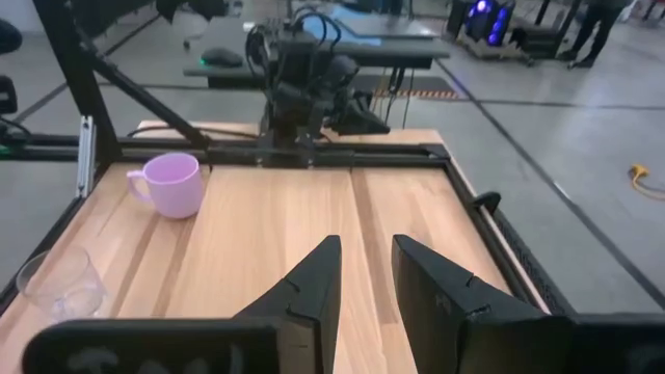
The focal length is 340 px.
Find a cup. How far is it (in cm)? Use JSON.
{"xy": [62, 281], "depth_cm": 46.3}
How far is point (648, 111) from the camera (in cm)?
340.1
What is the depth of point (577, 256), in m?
1.815
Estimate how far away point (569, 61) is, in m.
4.264
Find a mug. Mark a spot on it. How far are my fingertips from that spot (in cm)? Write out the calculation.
Where the fingertips would meet: pixel (366, 246), depth ≈ 10.9 cm
Mug: pixel (171, 185), depth ≈ 53.0 cm
Ahead = object depth - fingertip depth = 53.0 - 10.9 = 42.1 cm
Right of the fingertips ≈ -26.5 cm
Down from the fingertips ≈ -2.4 cm
Distance = sqrt(ahead^2 + right^2 + down^2) = sqrt(42.1^2 + (-26.5)^2 + (-2.4)^2) = 49.8 cm
